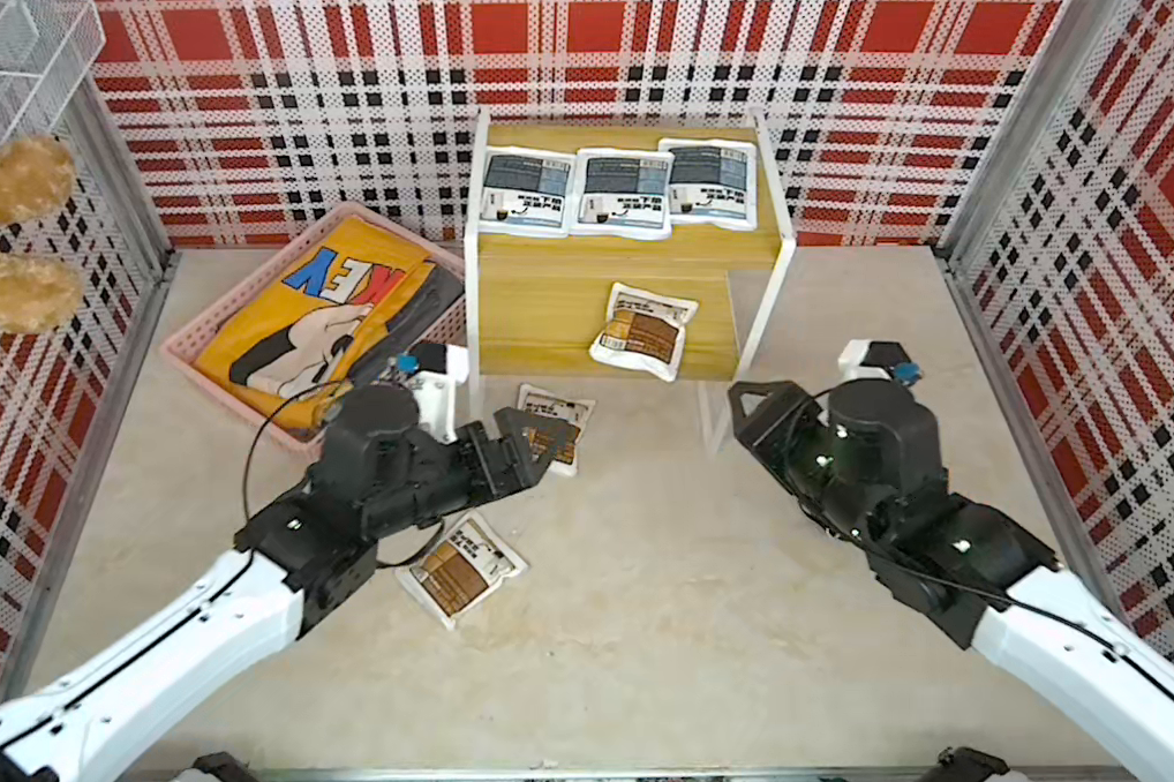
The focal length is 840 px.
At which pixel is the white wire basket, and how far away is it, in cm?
(20, 62), 90.0 cm
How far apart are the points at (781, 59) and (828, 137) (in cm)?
15.7
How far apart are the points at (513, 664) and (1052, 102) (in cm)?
92.7
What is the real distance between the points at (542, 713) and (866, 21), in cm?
86.6
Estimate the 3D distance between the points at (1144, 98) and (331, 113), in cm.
94.7
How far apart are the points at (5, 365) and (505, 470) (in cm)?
60.7
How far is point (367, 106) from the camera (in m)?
1.11
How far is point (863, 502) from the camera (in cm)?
60.1
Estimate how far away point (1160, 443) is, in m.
0.89
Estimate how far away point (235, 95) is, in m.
1.08
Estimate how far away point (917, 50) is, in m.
1.04
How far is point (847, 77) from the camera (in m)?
1.08
